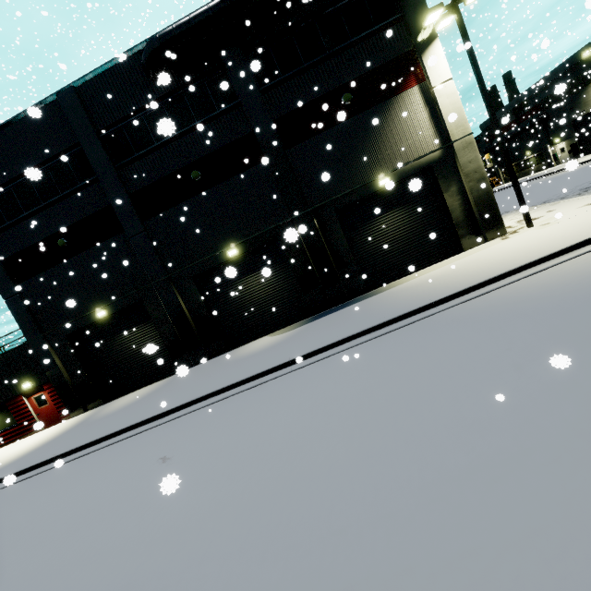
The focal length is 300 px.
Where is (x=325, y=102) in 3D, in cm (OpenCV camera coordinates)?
(139, -899, 1373)

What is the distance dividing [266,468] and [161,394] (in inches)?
371

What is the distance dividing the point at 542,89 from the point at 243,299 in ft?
160

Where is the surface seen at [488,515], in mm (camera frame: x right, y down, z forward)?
(2029, 2310, 3100)

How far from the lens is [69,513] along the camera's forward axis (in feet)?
22.9

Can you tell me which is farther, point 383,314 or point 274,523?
point 383,314

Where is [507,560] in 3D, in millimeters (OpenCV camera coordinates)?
(1927, 2406, 2688)

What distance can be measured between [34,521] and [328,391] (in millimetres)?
8028

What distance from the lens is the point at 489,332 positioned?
6598 millimetres

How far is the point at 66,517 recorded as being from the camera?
6863 millimetres

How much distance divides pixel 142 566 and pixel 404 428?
4544 mm

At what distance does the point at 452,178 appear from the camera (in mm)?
13898

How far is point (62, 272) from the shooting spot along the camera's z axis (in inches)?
620

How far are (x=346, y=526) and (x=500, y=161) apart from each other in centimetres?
6307

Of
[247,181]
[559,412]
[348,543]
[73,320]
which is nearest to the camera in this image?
[348,543]

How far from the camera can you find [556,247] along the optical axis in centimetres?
909

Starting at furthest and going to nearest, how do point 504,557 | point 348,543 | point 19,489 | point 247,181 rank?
point 247,181 > point 19,489 > point 348,543 > point 504,557

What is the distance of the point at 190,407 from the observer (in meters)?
10.3

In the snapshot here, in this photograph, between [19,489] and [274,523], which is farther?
[19,489]

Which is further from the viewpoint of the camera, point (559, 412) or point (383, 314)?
point (383, 314)

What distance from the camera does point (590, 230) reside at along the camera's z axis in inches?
369

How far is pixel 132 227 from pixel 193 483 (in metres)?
13.1

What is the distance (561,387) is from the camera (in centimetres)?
428
